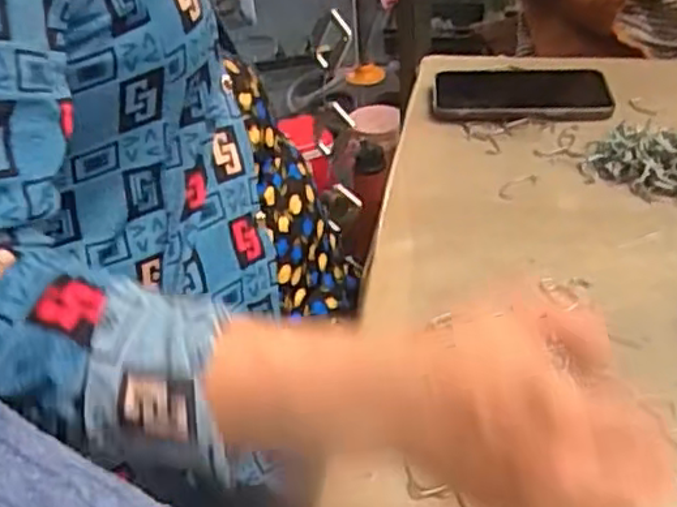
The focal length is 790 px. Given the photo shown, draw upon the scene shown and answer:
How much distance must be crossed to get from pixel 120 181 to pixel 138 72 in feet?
0.245

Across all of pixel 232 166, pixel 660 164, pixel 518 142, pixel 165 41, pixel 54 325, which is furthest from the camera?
pixel 518 142

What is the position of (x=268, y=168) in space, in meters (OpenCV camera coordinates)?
(-0.054, -0.065, 0.598)

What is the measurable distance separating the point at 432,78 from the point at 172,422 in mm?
557

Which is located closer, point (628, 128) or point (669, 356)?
point (669, 356)

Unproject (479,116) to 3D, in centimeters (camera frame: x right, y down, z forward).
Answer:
(13.1, -12.8, 73.7)

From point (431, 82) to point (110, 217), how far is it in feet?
1.315

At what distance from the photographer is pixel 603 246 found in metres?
0.579

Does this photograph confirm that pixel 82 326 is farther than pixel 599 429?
Yes

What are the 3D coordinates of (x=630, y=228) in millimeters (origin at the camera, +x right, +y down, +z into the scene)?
(217, -19, 596)

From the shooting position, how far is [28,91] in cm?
34.8

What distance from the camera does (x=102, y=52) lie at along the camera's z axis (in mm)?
425

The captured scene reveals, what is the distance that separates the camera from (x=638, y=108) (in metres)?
0.738

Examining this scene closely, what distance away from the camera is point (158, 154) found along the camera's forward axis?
1.623 feet

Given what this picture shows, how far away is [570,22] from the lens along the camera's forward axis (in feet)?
3.405

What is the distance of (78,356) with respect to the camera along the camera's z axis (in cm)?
31.5

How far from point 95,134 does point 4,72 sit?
0.122m

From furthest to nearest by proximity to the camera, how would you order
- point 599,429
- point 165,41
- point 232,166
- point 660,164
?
1. point 660,164
2. point 232,166
3. point 165,41
4. point 599,429

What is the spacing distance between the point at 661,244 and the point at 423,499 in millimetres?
280

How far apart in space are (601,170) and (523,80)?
156mm

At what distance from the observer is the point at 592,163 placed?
0.667 metres

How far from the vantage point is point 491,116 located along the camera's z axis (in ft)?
2.418

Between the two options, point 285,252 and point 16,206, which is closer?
point 16,206
